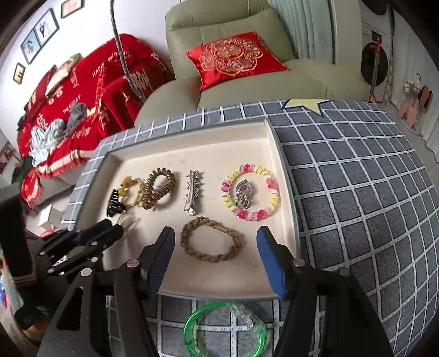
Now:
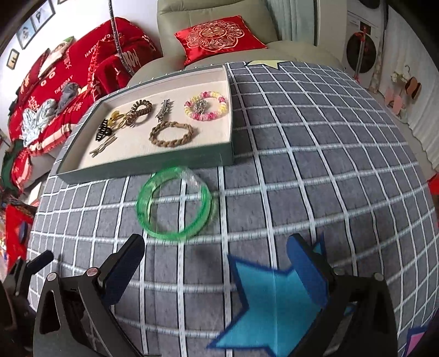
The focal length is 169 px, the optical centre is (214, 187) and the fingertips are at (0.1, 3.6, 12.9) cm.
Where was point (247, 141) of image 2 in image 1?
[305, 257]
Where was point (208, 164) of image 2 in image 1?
[262, 296]
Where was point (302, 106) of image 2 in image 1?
[359, 186]
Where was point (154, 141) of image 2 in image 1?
[189, 251]
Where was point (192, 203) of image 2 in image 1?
[245, 335]
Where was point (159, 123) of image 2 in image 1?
[191, 220]
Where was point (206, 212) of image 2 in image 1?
[261, 348]
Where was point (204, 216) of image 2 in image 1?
[260, 351]
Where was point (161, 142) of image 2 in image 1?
[201, 256]
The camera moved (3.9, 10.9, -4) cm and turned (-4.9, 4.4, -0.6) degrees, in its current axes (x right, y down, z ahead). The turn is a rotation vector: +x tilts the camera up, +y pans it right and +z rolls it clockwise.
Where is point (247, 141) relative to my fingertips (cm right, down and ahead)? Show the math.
In image 1: (305, 257)
Lens distortion: too large to triangulate
Depth ≈ 18.7 cm
Right of the camera ≈ 3.7 cm
Down from the camera ≈ -5.3 cm
From the fingertips = (right, down, depth) − fingertips = (3.7, -5.3, 18.7) − (0.1, 3.6, 12.9) = (3.6, -8.9, 5.8) cm
Between the fingers? no
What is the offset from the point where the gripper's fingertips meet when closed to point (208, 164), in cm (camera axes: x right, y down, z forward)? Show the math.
In image 1: (262, 296)
Lens distortion: too large to triangulate
Depth ≈ 17.0 cm
Right of the camera = (x − centre x) × depth / focal length = (208 − 214) × 17.0 / 169 = -0.6 cm
Down from the camera = (y − centre y) × depth / focal length = (164 − 187) × 17.0 / 169 = -2.3 cm
From the fingertips = (right, down, depth) − fingertips = (-0.6, -2.3, 17.0) − (0.1, 3.6, 12.9) = (-0.7, -5.9, 4.1) cm
Between the fingers? no
